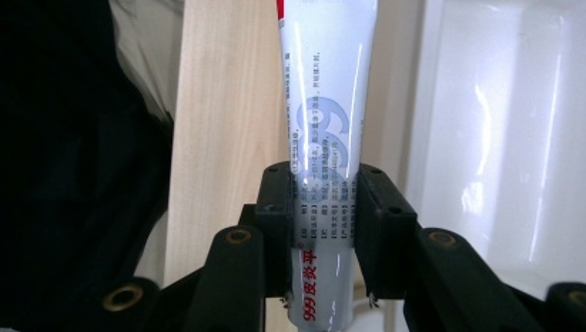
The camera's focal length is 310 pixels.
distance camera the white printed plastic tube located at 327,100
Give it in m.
0.090 m.
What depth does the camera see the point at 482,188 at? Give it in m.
0.262 m.
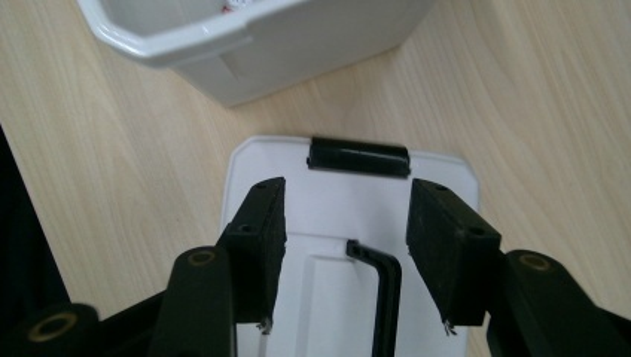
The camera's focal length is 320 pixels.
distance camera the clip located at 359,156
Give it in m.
0.217 m.
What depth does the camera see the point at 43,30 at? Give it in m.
0.241 m.
